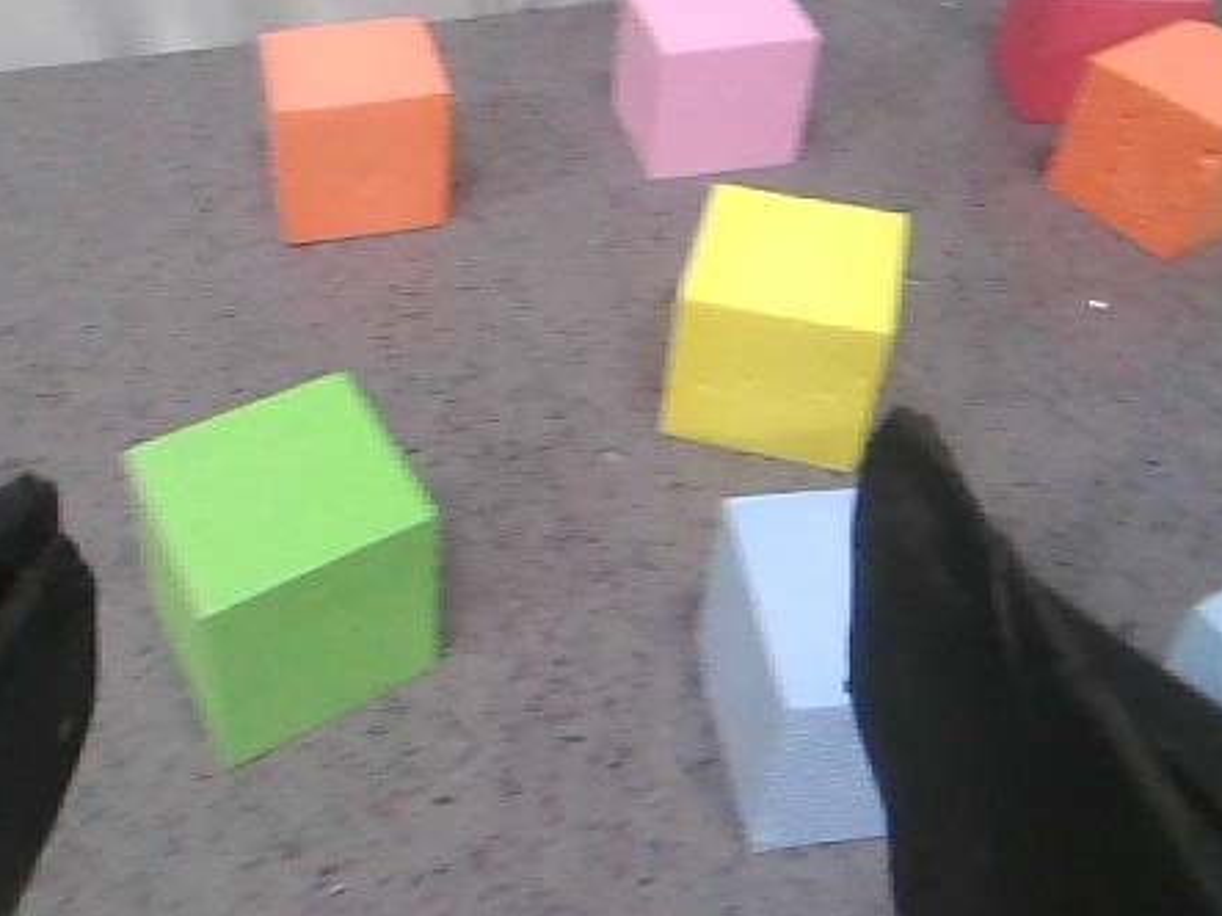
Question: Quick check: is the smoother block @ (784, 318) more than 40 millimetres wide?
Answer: Yes.

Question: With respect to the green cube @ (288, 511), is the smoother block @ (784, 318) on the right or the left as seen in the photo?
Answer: Right.

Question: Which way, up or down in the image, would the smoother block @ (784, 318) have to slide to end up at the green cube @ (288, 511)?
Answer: Down.

